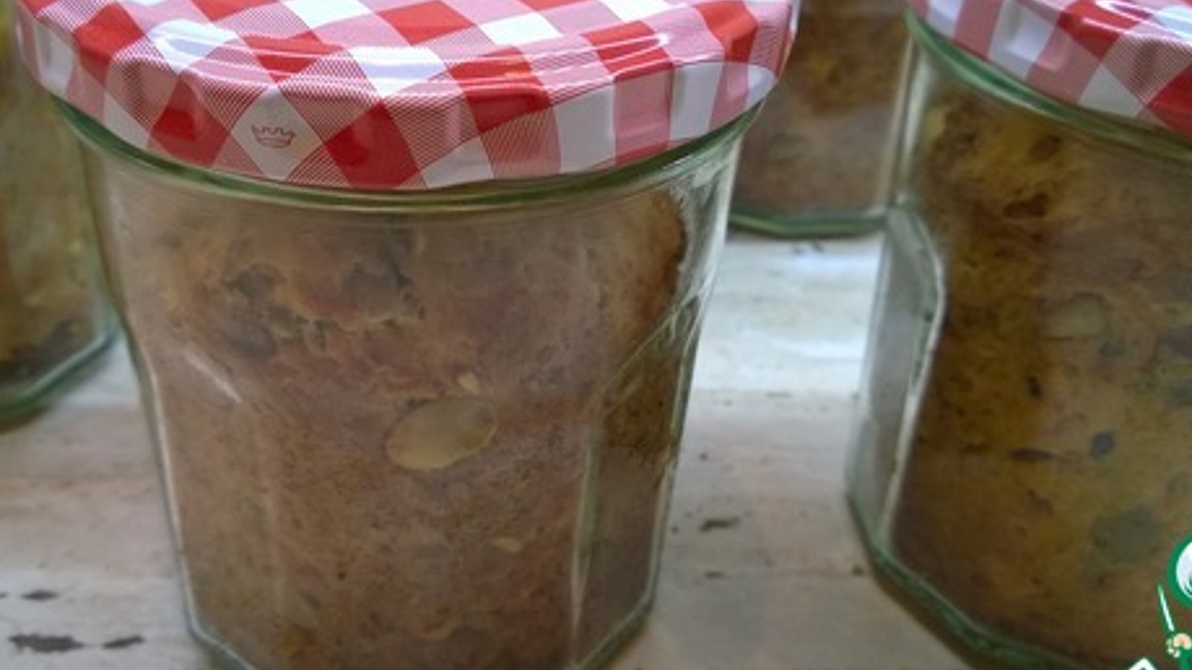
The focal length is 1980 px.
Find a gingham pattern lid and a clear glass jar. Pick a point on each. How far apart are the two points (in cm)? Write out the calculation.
Gingham pattern lid: at (403, 6), depth ~ 22.1 cm
Clear glass jar: at (414, 416), depth ~ 22.8 cm
Gap in the image plane ~ 4.6 cm
Depth gap = 22.8 - 22.1 = 0.7 cm
Distance = sqrt(gap in the image plane**2 + depth gap**2) = sqrt(4.6**2 + 0.7**2) = 4.7 cm
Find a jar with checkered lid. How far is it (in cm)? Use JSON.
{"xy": [411, 232], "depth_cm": 21.6}
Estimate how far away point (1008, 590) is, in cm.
26.5
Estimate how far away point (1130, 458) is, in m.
0.246
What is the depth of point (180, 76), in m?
0.208
